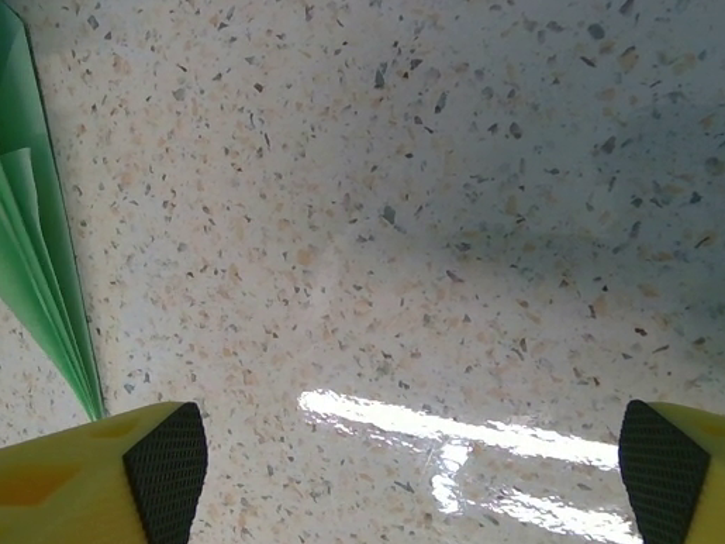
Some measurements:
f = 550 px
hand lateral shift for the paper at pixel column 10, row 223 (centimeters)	left 13.2
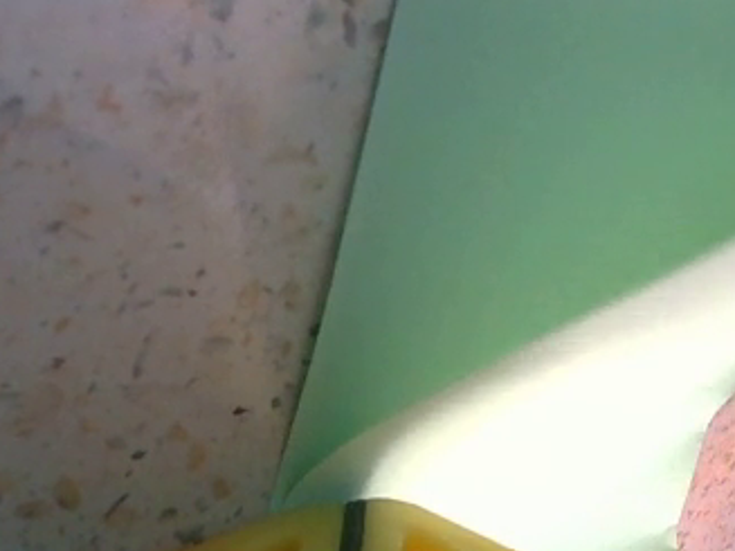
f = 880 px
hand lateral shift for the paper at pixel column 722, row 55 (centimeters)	right 4.1
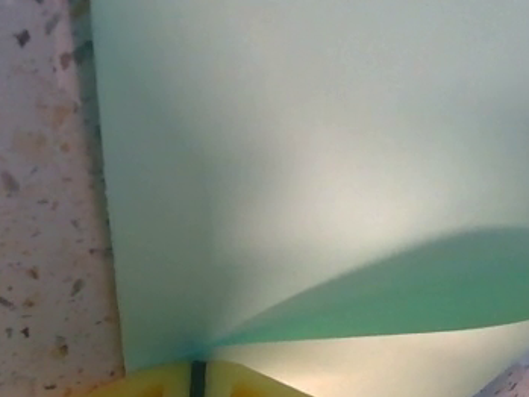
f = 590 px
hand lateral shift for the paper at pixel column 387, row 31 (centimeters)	right 2.5
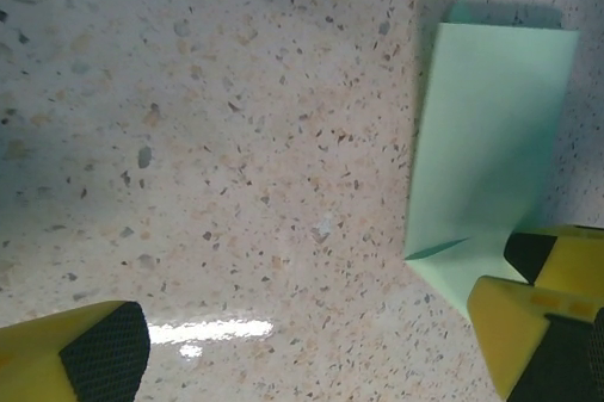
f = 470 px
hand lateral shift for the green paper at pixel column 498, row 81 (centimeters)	right 5.6
